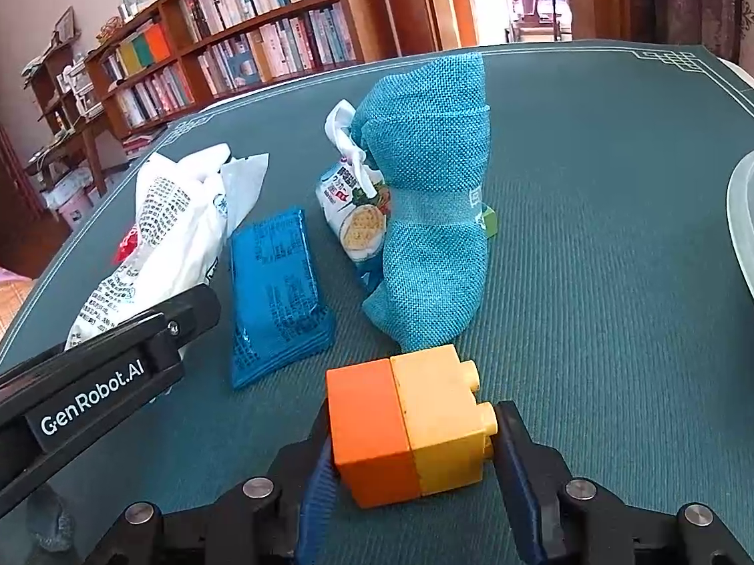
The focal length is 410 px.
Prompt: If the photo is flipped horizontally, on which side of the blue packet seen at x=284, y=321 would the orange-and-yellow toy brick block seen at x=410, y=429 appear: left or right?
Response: left

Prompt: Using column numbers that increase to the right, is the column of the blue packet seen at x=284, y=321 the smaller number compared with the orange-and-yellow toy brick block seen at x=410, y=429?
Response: yes

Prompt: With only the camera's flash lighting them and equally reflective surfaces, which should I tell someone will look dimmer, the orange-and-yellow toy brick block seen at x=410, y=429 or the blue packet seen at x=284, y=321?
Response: the blue packet

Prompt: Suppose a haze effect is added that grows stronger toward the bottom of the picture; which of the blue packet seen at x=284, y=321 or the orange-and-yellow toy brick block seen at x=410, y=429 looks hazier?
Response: the orange-and-yellow toy brick block

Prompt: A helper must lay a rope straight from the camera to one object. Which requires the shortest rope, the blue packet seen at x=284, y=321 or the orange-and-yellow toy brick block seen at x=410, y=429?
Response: the orange-and-yellow toy brick block

